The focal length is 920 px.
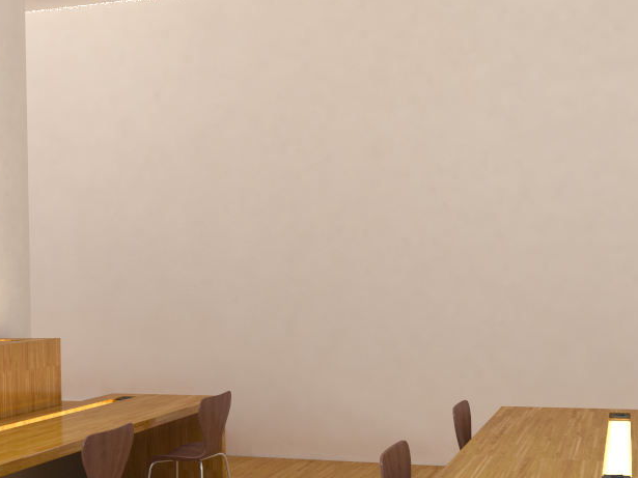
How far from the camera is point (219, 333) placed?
6799 mm

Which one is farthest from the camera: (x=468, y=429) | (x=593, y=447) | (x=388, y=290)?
(x=388, y=290)

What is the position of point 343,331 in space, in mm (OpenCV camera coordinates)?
(174, 652, 6500)

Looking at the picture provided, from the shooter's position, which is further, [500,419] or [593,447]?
[500,419]

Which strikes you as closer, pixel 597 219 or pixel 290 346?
pixel 597 219

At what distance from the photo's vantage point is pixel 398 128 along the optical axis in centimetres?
643

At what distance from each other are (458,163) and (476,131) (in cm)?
25

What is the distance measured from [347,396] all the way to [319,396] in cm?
21

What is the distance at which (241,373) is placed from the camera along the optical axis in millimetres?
6731

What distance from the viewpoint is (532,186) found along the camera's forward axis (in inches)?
241

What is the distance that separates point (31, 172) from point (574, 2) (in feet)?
14.1

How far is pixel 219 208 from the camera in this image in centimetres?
683

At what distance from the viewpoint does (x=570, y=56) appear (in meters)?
6.09

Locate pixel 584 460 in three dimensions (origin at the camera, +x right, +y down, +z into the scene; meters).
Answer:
(0.94, 0.79, 3.32)

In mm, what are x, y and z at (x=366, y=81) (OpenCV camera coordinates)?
(332, -1107, 6511)

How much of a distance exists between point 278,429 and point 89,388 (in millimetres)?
1602

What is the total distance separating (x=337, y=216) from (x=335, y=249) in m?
0.24

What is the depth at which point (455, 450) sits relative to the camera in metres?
6.23

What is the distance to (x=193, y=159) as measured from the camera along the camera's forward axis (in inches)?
272

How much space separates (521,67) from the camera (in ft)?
20.3

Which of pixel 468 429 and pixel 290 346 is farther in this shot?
pixel 290 346

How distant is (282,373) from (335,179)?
1447 mm

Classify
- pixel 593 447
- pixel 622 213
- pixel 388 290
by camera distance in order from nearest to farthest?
pixel 593 447 < pixel 622 213 < pixel 388 290
